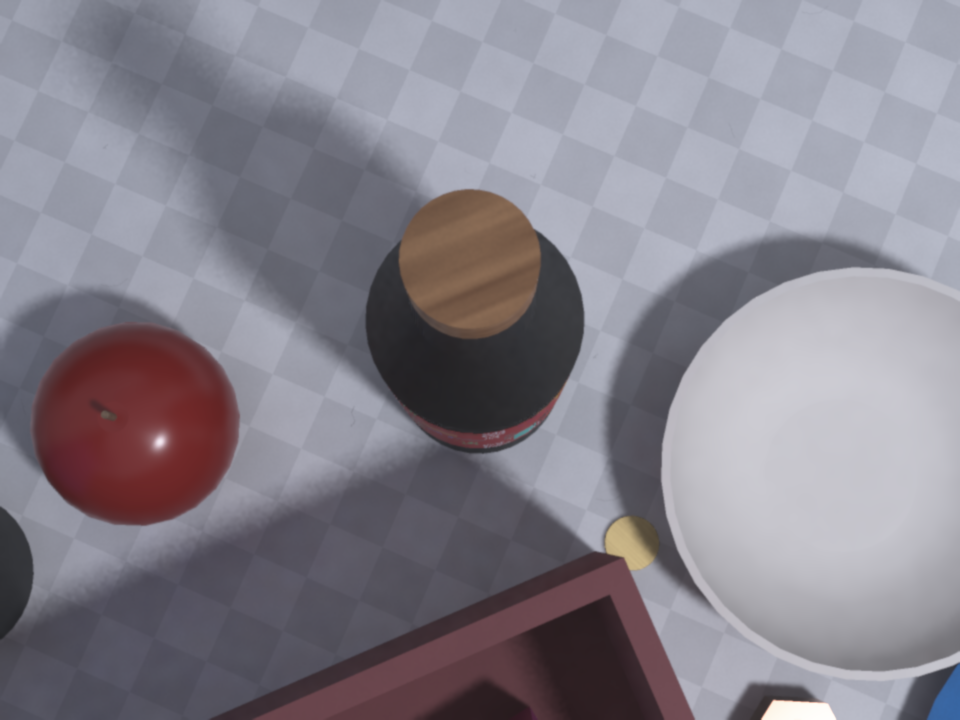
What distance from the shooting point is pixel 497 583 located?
1.768 ft

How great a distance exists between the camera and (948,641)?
19.75 inches

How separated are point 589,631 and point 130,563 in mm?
166

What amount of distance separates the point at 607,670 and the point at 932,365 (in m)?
0.158

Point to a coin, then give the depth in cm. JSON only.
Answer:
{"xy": [632, 541], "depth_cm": 53.8}

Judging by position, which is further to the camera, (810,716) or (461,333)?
(810,716)

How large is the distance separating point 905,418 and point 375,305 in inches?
9.08

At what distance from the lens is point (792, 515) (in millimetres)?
537

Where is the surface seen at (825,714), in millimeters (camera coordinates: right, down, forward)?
(119, 122, 516)

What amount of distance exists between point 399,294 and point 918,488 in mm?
245

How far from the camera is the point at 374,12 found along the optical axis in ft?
1.847

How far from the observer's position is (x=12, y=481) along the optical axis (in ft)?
1.786

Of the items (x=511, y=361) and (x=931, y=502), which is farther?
(x=931, y=502)

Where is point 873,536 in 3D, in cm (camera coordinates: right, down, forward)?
(14.0, 6.3, 53.6)

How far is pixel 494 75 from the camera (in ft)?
1.837

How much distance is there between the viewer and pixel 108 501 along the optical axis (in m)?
0.490

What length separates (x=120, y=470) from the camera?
484 millimetres

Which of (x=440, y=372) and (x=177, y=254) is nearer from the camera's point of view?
(x=440, y=372)
